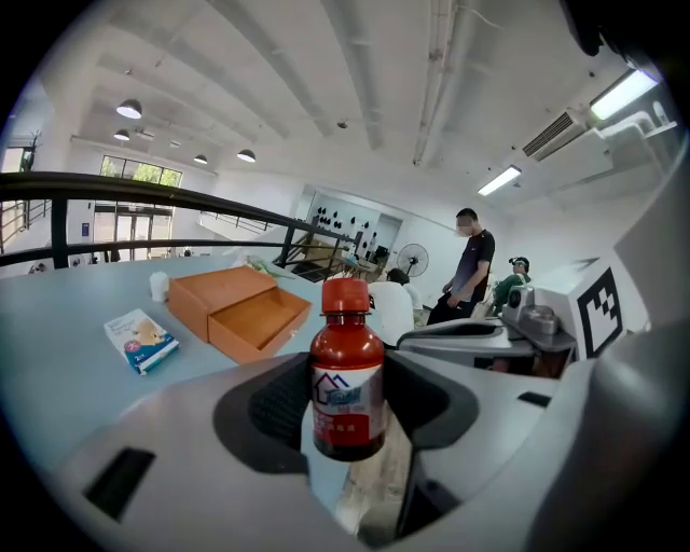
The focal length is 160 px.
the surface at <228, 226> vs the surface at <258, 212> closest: the surface at <258, 212>
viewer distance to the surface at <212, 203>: 58 centimetres
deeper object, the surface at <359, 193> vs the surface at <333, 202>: the surface at <333, 202>
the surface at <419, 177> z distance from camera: 360 centimetres
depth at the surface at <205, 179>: 398 centimetres
